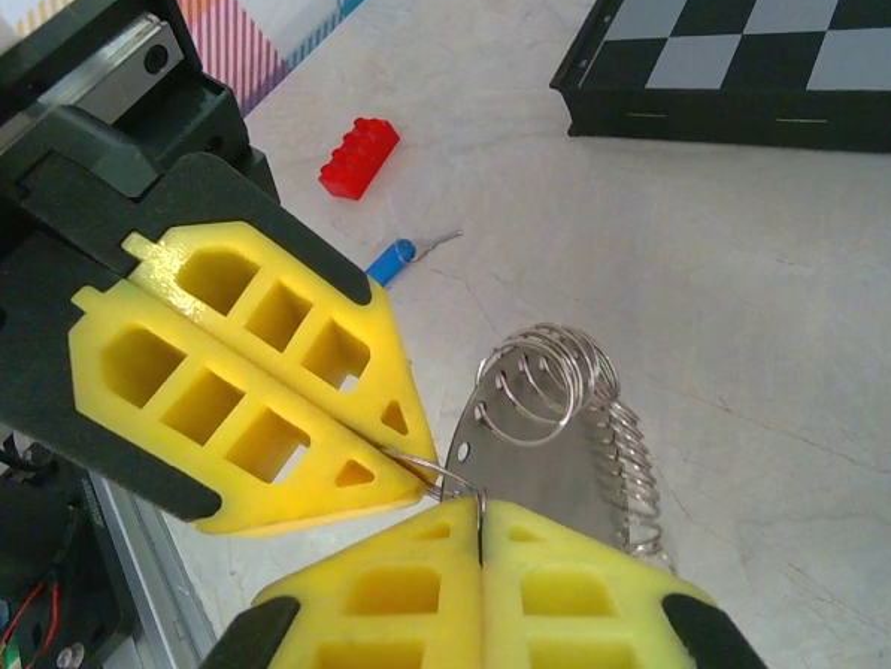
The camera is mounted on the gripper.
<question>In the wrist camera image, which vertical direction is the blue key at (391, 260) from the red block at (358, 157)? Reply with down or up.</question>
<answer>Down</answer>
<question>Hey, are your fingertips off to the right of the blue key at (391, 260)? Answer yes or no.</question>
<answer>Yes</answer>
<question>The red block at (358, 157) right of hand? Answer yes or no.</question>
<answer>No</answer>
